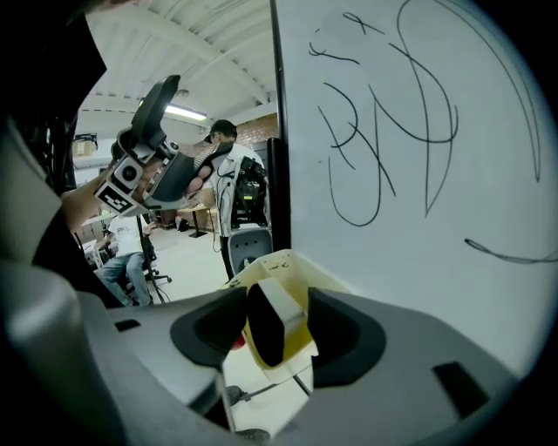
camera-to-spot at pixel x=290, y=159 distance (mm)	162
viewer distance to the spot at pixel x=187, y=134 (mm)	2599
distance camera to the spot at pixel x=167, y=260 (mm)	2138
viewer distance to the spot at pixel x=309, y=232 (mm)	161
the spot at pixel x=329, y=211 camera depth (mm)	126
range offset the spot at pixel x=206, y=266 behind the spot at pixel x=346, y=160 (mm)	1942
